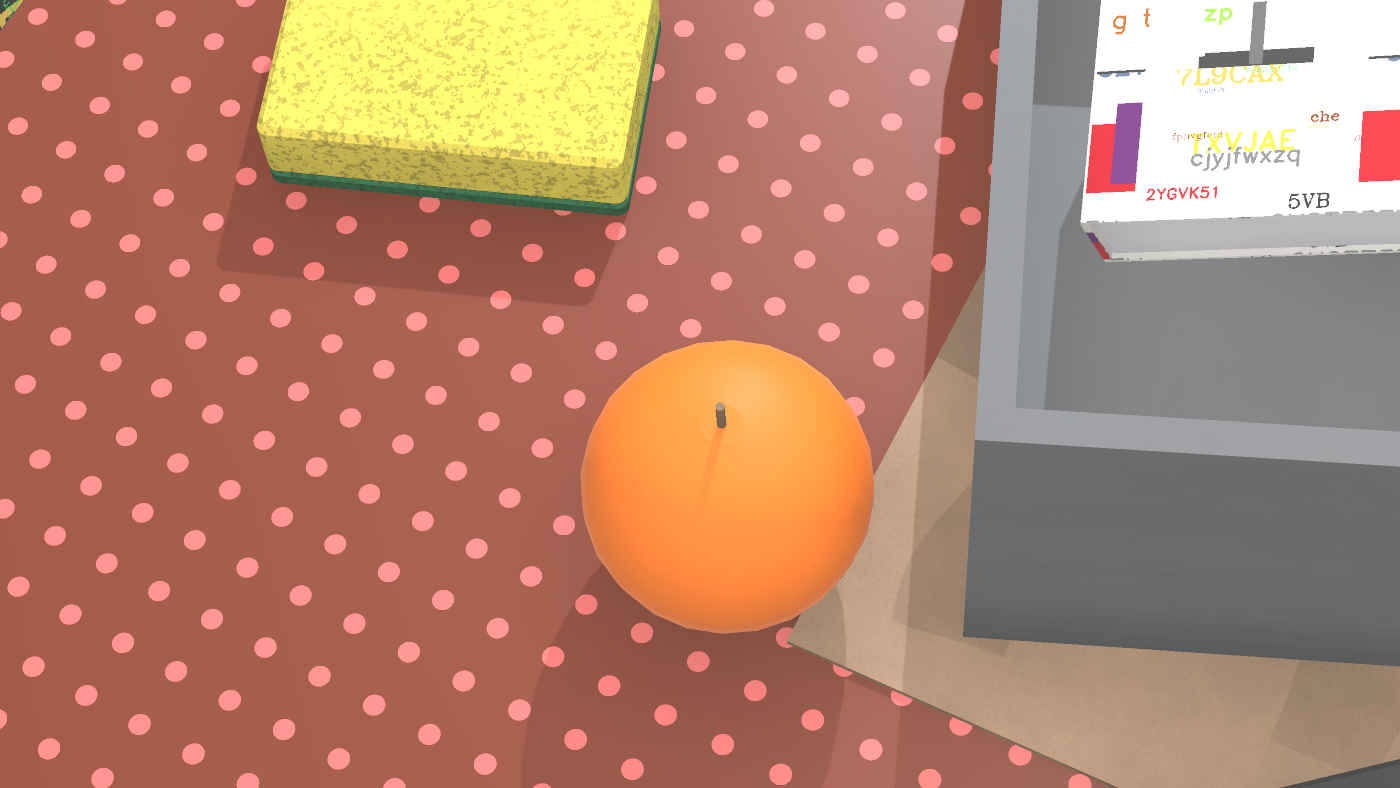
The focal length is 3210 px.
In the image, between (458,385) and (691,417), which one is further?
(458,385)

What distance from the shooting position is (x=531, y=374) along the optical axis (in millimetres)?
931

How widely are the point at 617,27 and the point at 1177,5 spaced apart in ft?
0.624

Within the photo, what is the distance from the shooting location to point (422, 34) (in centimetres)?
95.2

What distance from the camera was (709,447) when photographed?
83.3cm

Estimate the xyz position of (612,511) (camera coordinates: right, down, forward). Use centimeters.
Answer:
(-2.3, 3.1, 84.4)

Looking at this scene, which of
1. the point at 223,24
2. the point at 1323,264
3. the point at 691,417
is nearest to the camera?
the point at 691,417

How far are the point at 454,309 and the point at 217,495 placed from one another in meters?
0.089

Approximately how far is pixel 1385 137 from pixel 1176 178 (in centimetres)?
5.3

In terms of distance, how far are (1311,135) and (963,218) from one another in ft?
0.536

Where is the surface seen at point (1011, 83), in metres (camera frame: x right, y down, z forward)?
(0.080, -0.080, 0.825)

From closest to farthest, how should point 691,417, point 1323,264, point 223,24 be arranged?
point 691,417 < point 1323,264 < point 223,24

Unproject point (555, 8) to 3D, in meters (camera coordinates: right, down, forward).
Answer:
(-0.043, -0.115, 0.954)

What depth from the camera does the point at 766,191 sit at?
3.137ft

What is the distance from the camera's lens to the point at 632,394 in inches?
33.55

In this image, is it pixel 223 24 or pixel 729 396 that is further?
pixel 223 24

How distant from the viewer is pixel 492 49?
949 millimetres

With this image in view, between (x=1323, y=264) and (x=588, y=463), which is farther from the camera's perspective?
(x=1323, y=264)

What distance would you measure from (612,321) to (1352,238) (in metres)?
0.229

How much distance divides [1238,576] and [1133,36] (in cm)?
14.3

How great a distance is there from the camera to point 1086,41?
38.17 inches

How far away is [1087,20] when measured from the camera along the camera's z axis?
973 mm

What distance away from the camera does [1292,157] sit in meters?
0.804
